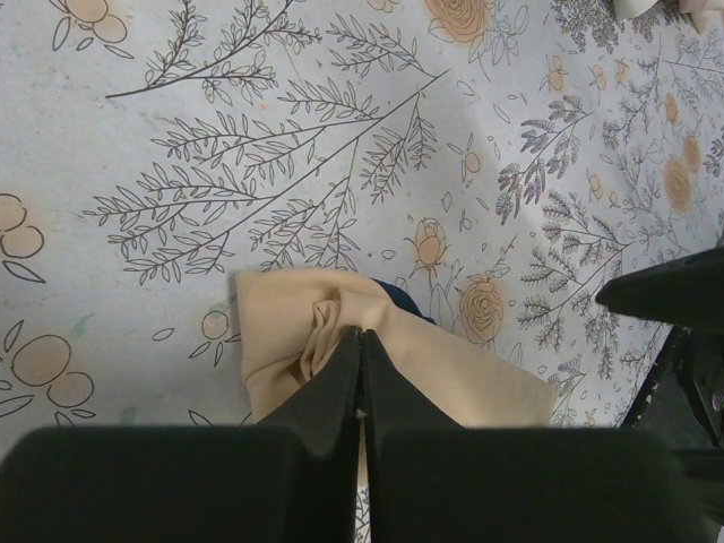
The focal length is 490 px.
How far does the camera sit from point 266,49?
0.530 ft

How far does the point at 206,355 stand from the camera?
140 mm

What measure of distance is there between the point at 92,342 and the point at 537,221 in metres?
0.195

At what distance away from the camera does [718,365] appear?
0.318 meters

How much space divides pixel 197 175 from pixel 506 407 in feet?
0.402

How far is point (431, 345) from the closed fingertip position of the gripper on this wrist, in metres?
0.023

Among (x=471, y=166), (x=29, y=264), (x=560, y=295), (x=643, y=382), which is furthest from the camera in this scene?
(x=643, y=382)

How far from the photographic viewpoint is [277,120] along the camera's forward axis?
161 millimetres

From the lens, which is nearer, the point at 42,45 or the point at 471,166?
the point at 42,45

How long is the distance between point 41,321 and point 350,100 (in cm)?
12.1

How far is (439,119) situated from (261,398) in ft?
0.438

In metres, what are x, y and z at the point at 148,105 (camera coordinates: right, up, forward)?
(-0.060, 0.047, 0.138)

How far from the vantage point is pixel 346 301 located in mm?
149

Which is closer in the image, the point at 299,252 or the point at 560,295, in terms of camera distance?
the point at 299,252

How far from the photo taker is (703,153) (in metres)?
0.361

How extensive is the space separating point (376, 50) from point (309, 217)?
75mm

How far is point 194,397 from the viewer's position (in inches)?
5.40

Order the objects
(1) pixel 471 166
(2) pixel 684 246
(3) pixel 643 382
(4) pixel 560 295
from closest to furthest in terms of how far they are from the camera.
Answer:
(1) pixel 471 166 → (4) pixel 560 295 → (3) pixel 643 382 → (2) pixel 684 246

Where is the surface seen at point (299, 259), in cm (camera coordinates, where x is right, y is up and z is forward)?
(-2.1, 0.4, 16.0)

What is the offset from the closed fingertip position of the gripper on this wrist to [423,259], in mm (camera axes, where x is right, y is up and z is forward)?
(24, 25, 42)

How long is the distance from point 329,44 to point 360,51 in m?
0.014

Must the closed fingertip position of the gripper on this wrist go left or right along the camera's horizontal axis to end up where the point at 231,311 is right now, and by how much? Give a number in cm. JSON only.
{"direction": "left", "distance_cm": 3.9}

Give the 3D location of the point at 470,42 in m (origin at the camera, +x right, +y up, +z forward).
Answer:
(0.049, 0.104, 0.220)

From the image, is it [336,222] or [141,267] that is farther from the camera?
[336,222]

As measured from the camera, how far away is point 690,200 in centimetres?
34.1

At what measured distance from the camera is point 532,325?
225 millimetres

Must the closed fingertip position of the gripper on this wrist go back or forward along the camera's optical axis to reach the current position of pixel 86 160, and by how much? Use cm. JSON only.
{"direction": "back", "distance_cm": 2.1}
